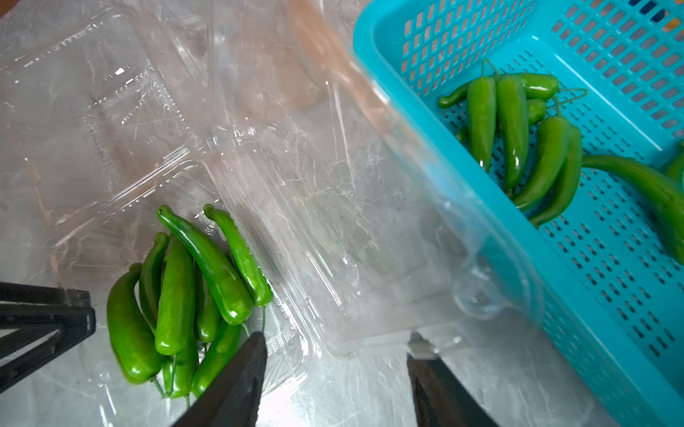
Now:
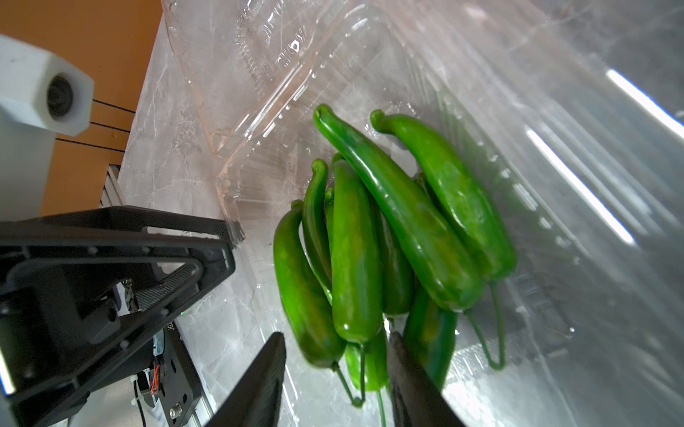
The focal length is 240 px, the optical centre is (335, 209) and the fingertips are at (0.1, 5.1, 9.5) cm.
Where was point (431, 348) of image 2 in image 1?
[221, 351]
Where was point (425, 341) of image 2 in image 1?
[219, 349]
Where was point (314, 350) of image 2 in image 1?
[137, 368]
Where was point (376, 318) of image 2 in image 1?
[186, 335]
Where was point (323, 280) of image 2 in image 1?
[150, 320]
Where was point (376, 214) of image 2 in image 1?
[194, 274]
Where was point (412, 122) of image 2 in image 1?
[226, 216]
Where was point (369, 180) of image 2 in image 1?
[194, 251]
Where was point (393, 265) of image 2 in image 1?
[204, 303]
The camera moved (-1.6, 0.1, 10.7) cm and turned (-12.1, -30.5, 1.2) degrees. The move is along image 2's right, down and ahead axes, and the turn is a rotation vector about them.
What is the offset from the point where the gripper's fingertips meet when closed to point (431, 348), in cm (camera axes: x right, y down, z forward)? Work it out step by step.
In image 1: (221, 351)
Lens distortion: small
With the camera's turn undone = (221, 351) rotated by (12.1, 30.5, -1.2) degrees = (362, 281)
Shift in x = 362 - 431 = -69 px
Pixels from centre = 362 - 335 = 27 px
Depth = (focal length * move right - pixels from centre * move ahead) / shift = (240 * (-1.6) - 27 * 10.7) / (-69) = (-384 - 288.9) / (-69) = -672.9 / (-69) = 9.8 cm
Right of the camera ≈ 3.9 cm
Down from the camera ≈ 5.3 cm
Offset = (right, down, depth) - fingertips = (3.9, 5.3, 9.8) - (0.1, 5.1, 9.5) = (3.8, 0.2, 0.3) cm
Between the fingers? maybe
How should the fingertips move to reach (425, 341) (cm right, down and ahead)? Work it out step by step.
In image 1: (219, 349)
Lens distortion: small
With the camera's turn undone = (219, 349) rotated by (12.1, 30.5, -1.2) degrees = (361, 279)
Shift in x = 361 - 425 = -64 px
Pixels from centre = 361 - 335 = 26 px
Depth = (focal length * move right - pixels from centre * move ahead) / shift = (240 * (-1.6) - 26 * 10.7) / (-64) = (-384 - 278.2) / (-64) = -662.2 / (-64) = 10.3 cm
Right of the camera ≈ 3.9 cm
Down from the camera ≈ 5.3 cm
Offset = (right, down, depth) - fingertips = (3.9, 5.3, 10.3) - (0.1, 5.1, 9.5) = (3.8, 0.2, 0.8) cm
Between the fingers? maybe
